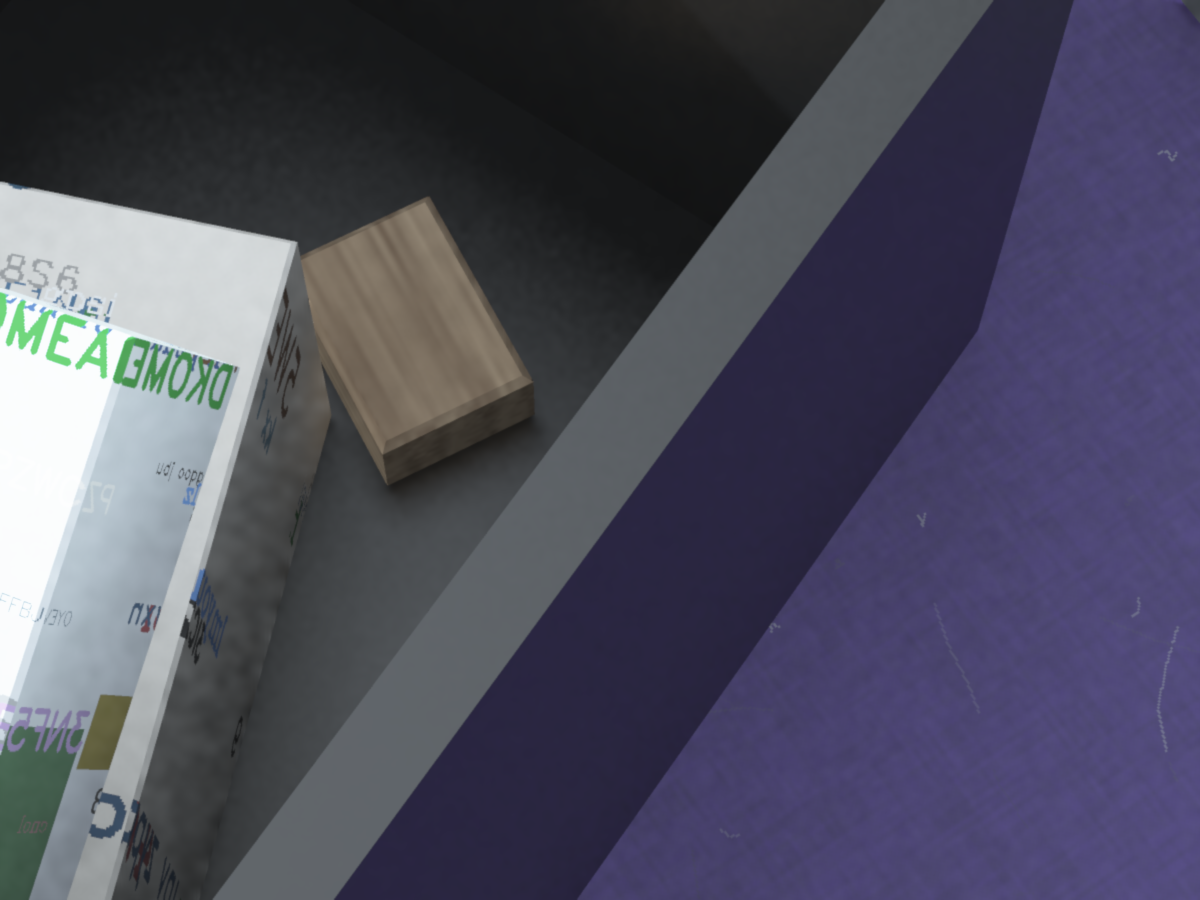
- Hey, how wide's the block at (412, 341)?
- 31 millimeters
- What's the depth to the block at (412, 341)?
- 554 millimeters
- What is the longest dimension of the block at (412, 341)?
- 44 millimeters
